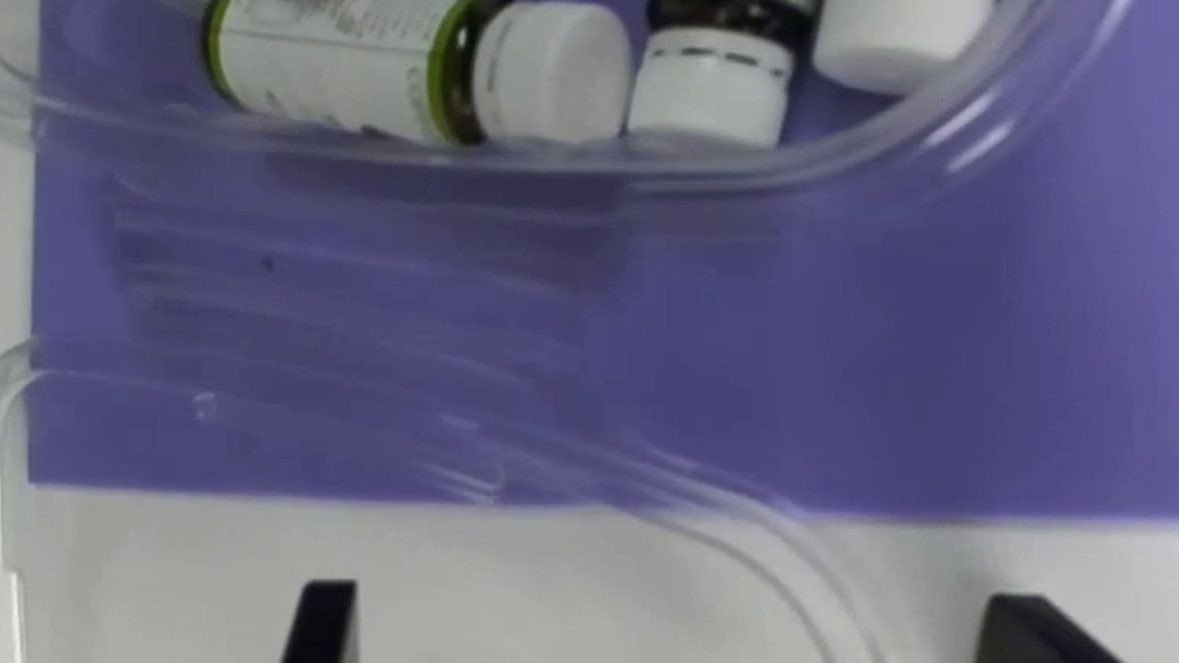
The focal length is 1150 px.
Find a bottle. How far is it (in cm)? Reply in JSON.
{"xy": [434, 65], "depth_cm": 17.2}
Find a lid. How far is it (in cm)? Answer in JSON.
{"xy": [714, 73], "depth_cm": 16.0}
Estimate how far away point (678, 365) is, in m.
0.188
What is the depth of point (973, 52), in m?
0.154
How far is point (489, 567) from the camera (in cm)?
20.7
